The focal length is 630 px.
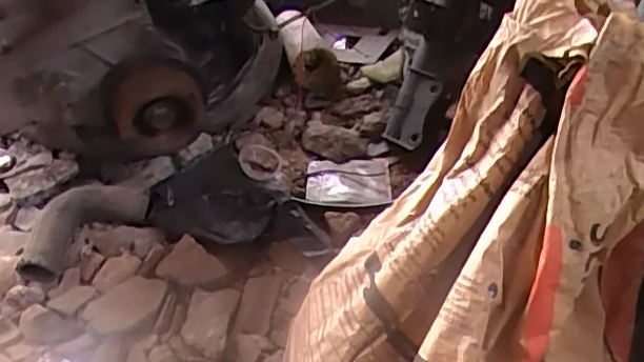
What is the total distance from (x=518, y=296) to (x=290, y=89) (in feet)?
2.54

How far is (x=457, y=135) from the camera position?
49.1 cm

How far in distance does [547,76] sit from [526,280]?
143 mm

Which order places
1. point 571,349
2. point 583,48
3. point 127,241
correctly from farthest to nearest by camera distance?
point 127,241 > point 571,349 > point 583,48

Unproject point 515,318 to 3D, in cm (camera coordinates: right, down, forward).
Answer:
(13.7, 9.8, 44.6)

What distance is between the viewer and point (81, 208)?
93.2cm

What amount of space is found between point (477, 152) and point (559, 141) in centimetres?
6.2

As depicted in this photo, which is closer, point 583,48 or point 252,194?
point 583,48

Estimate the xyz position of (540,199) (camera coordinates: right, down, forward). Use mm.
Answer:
(156, 13, 446)

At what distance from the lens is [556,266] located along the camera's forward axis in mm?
424

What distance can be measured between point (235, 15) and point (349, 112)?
0.26m

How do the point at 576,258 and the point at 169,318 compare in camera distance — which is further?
the point at 169,318

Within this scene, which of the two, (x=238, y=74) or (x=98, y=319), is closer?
(x=98, y=319)

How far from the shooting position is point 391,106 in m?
1.00

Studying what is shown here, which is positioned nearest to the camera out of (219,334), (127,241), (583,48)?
(583,48)

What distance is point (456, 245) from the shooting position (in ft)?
1.55

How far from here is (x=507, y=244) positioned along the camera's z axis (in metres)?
0.45

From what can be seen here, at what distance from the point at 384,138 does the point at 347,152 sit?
0.215 ft

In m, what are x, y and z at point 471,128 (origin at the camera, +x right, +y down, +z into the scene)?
(0.113, -0.039, 0.474)

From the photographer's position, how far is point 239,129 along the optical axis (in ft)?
3.54

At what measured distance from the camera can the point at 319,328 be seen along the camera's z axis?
0.52 m

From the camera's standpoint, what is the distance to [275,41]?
3.482ft

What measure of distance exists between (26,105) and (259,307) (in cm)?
41.8
